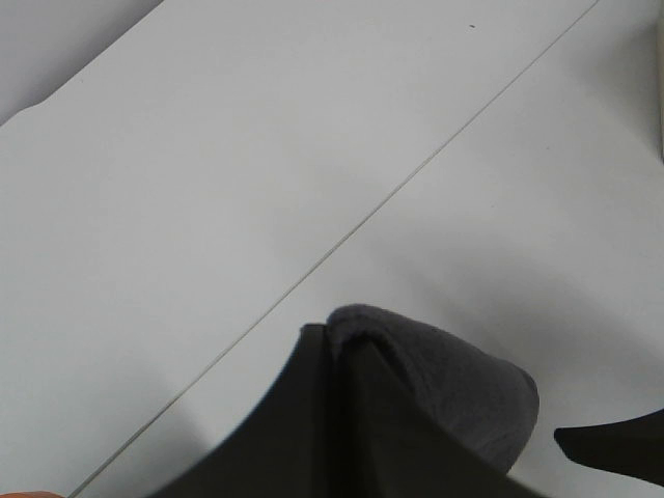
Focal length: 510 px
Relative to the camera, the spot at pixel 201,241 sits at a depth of 61.9 centimeters.
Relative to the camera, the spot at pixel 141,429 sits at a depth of 53.8 centimeters.
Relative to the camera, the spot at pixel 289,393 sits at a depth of 8.6 centimeters.
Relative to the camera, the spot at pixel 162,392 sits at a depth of 54.7 centimeters.
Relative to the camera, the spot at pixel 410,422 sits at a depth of 7.7 centimeters.
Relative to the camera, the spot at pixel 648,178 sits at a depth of 48.5 centimeters.
